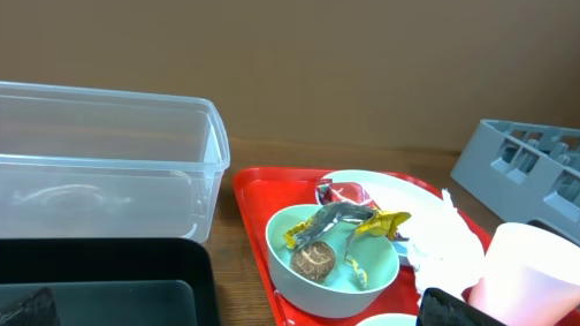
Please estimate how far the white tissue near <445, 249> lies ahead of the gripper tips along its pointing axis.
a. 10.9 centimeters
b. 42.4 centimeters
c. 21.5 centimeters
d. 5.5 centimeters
c

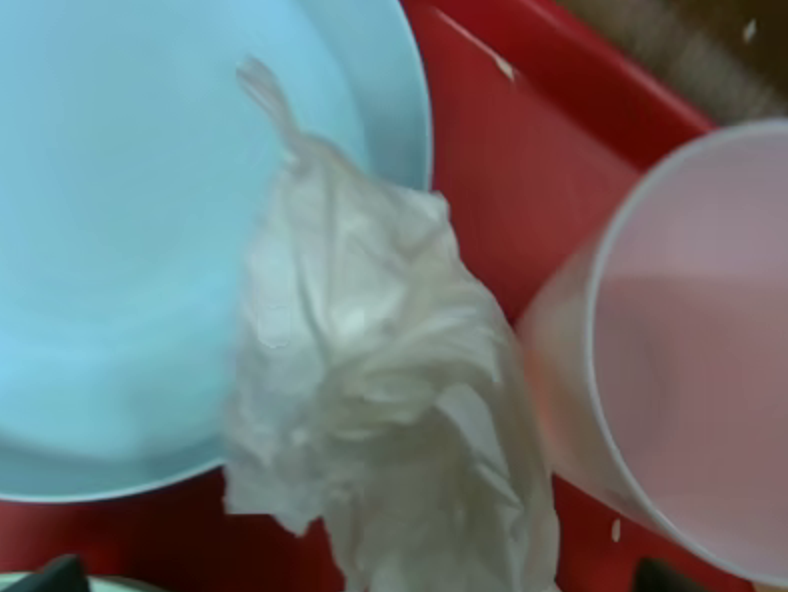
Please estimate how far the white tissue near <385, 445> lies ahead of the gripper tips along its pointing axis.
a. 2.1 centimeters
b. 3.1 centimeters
b

